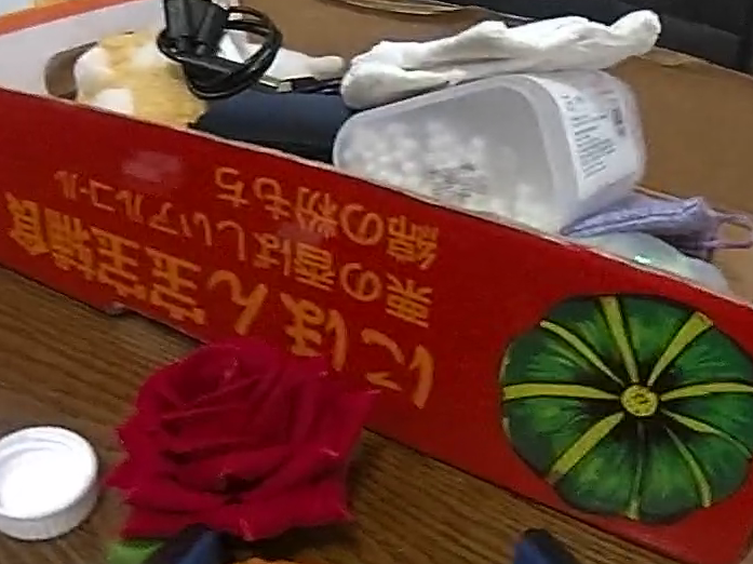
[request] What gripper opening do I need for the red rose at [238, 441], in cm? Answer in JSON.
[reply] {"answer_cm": 5.1}
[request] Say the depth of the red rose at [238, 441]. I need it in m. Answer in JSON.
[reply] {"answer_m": 0.166}
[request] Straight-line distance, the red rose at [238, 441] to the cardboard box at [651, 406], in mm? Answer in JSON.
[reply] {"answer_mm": 86}
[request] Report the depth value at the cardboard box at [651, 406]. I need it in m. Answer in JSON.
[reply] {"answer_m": 0.159}
